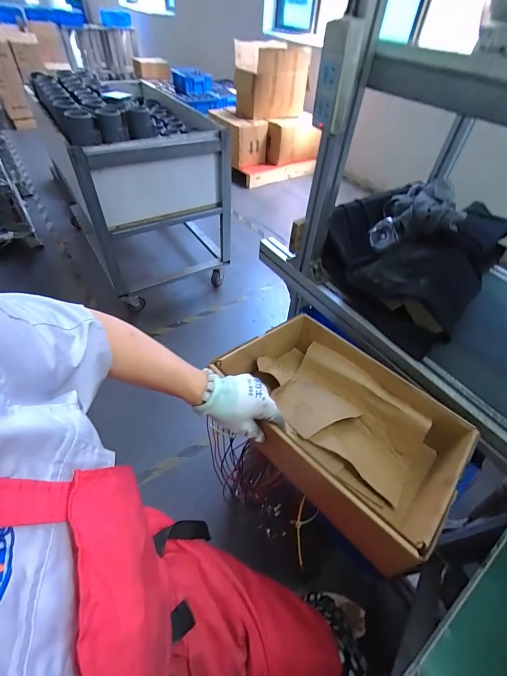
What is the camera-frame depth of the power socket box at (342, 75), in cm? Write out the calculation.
Edges: (348, 16), (327, 132)
True size parallel to the image plane ≈ 18.2 cm
Apparent size = √((348 − 327)² + (132 − 16)²) = 118 px
Focal length ≈ 310 px
Distance from the camera = focal length × true size / apparent size = 310 × 18.2 / 118 = 47.8 cm
